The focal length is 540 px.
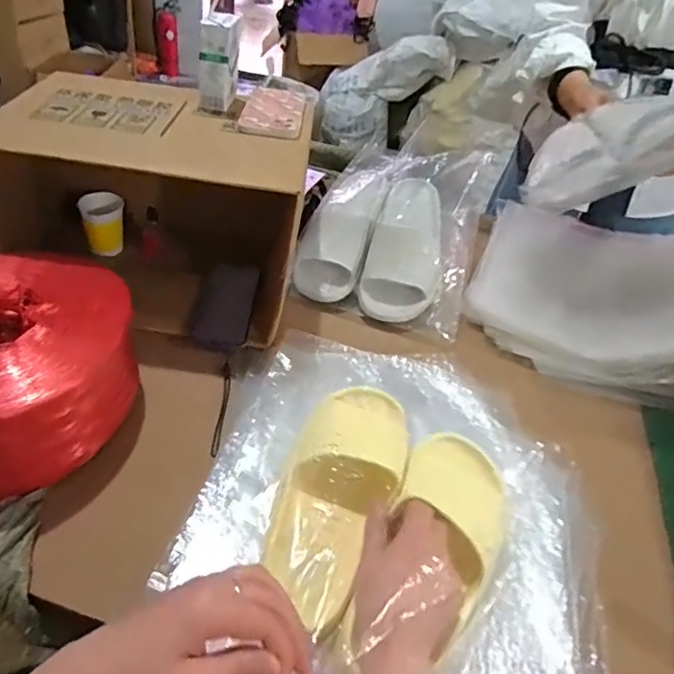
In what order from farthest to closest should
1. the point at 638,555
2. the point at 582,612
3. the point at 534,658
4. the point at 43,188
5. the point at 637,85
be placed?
the point at 637,85, the point at 43,188, the point at 638,555, the point at 582,612, the point at 534,658

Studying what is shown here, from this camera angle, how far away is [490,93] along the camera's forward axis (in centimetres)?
257.3

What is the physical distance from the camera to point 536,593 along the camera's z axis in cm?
54.5

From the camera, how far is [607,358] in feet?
2.69

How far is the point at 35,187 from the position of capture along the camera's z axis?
0.76 meters

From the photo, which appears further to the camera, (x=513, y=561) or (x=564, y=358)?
(x=564, y=358)

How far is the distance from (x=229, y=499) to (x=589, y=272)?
2.647ft

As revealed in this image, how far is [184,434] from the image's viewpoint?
71.0cm

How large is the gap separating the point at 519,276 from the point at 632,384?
0.781 ft

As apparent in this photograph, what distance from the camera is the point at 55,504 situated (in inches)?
20.04

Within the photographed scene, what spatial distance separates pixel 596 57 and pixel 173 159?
2.816ft

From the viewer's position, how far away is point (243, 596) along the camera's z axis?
351 mm

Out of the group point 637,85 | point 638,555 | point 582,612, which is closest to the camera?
point 582,612

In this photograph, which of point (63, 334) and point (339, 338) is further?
point (339, 338)

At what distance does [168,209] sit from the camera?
31.69 inches

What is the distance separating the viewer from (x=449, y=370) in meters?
0.76

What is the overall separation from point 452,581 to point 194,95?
70.0cm

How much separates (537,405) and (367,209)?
1.256ft

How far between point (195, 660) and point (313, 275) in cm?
61.1

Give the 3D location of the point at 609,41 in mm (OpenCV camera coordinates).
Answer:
(485, -542, 1058)

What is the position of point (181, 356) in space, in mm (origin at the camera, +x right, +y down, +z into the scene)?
(-230, 27, 758)

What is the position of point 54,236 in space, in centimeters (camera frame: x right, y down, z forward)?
(-48.0, -17.2, 84.4)

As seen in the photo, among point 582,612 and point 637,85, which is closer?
point 582,612
